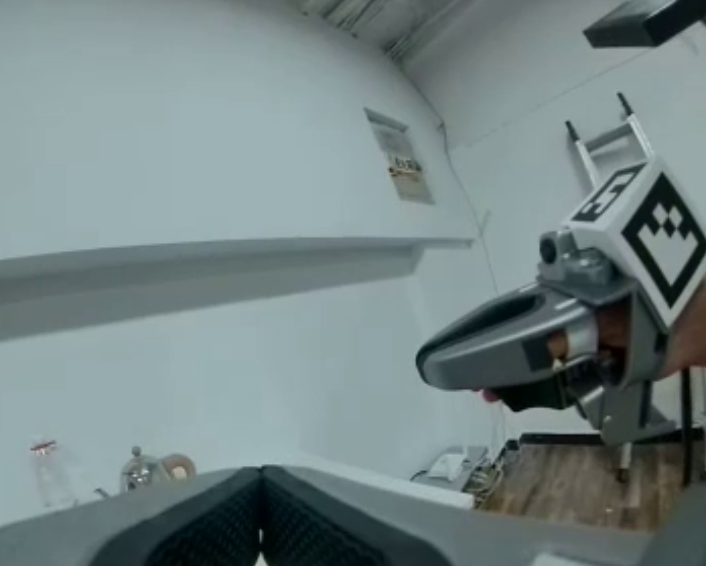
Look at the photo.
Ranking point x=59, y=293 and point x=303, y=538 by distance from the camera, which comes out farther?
point x=59, y=293

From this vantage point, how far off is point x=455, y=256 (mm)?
around 1378 mm

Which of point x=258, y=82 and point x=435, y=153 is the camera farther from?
point x=435, y=153

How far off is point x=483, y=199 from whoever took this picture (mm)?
around 1396 mm

